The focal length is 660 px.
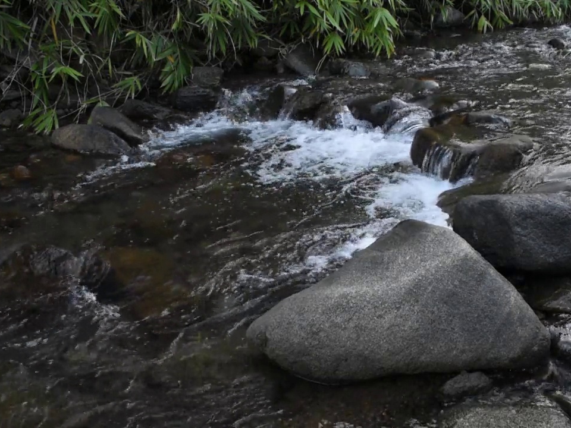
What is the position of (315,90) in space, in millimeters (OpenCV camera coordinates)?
(400, -1646, 8811)

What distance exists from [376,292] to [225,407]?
1125mm

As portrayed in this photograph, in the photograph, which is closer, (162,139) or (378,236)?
(378,236)

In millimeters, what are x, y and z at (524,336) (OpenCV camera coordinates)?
(1410, 722, 3863)

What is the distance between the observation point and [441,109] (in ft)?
26.2

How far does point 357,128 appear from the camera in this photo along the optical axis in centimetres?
807

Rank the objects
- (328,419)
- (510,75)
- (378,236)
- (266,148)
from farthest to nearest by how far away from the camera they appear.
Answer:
(510,75) > (266,148) > (378,236) > (328,419)

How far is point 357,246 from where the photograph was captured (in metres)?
5.31

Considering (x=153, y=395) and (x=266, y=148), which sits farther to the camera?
(x=266, y=148)

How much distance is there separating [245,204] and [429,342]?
2818 millimetres

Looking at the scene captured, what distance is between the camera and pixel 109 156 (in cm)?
752

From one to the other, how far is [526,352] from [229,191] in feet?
11.4

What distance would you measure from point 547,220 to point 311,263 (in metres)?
1.76

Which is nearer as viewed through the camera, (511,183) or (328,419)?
(328,419)

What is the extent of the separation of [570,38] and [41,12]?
27.1 feet

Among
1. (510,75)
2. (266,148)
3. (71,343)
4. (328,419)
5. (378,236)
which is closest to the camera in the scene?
(328,419)

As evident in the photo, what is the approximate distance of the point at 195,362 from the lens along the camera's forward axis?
4186 mm

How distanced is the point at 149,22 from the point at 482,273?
6.25m

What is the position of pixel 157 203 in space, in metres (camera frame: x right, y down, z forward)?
(-1.21, -0.10, 6.34)

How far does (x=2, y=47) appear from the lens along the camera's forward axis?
8.17 meters

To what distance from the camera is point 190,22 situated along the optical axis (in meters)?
8.76

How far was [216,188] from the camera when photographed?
6609mm

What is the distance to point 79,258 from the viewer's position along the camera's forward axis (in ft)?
17.3
